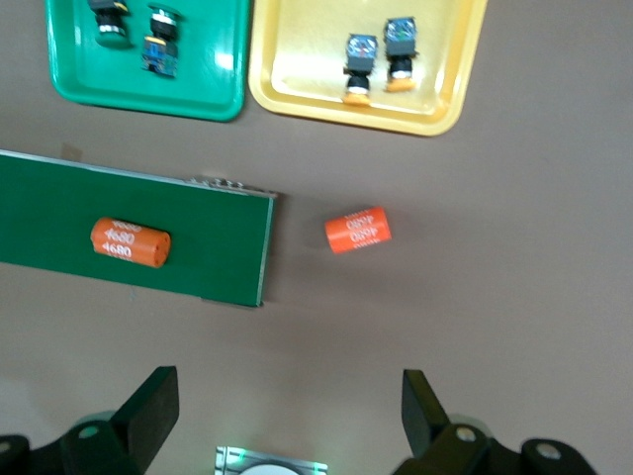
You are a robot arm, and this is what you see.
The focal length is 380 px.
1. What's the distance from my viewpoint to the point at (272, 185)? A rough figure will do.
54 centimeters.
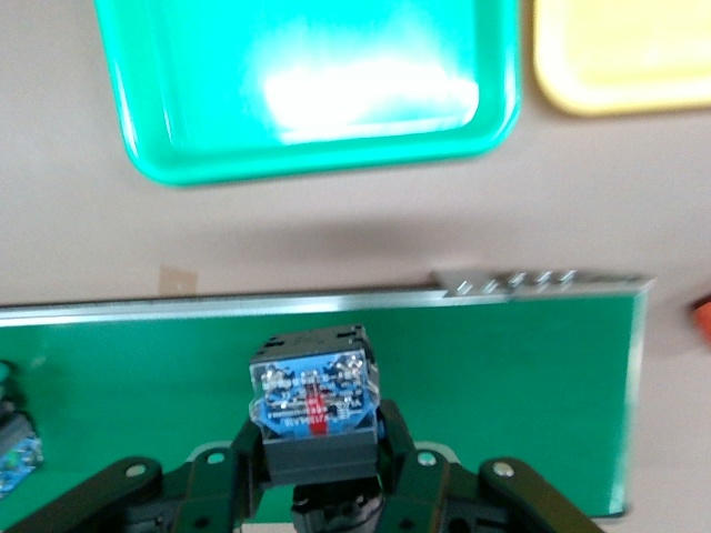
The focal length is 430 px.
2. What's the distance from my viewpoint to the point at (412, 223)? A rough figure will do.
31 centimeters.
